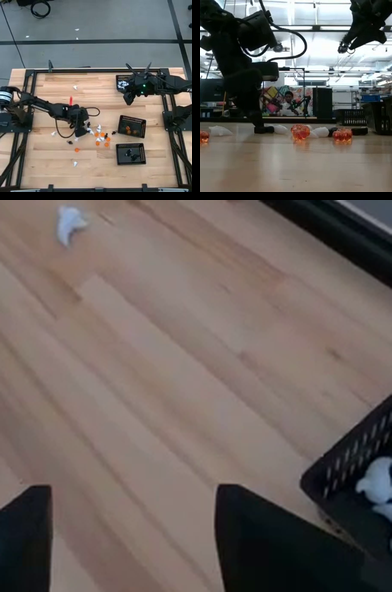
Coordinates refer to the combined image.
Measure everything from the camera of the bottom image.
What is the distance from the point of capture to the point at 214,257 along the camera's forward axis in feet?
1.42

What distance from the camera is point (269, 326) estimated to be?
40.4 centimetres

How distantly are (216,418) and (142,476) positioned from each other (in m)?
0.06

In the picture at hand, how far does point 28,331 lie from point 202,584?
21.7cm

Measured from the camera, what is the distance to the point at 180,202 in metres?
0.46

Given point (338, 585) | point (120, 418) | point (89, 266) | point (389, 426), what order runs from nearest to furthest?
1. point (338, 585)
2. point (389, 426)
3. point (120, 418)
4. point (89, 266)

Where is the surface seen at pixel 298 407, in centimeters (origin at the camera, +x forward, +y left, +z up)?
(37.5, -6.2, -0.8)

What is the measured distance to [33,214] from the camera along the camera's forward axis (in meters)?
0.46

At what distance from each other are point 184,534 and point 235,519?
0.25 meters

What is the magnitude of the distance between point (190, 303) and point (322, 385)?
10.7cm

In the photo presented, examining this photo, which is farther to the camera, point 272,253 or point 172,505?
point 272,253

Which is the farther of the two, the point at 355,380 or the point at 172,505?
the point at 355,380

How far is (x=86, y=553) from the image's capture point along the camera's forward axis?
330mm

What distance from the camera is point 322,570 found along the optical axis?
2.95 inches

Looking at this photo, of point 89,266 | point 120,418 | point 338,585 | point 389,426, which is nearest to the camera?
point 338,585

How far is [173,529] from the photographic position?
0.34 meters

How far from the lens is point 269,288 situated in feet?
1.37

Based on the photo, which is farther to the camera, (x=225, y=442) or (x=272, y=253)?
(x=272, y=253)

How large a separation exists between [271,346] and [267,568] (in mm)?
318

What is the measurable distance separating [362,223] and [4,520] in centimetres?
38.9

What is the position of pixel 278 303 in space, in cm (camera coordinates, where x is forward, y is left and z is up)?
(41.2, -5.4, 6.4)

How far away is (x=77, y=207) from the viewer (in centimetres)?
45.9

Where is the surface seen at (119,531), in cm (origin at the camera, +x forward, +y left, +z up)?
(33.7, 4.7, -8.2)
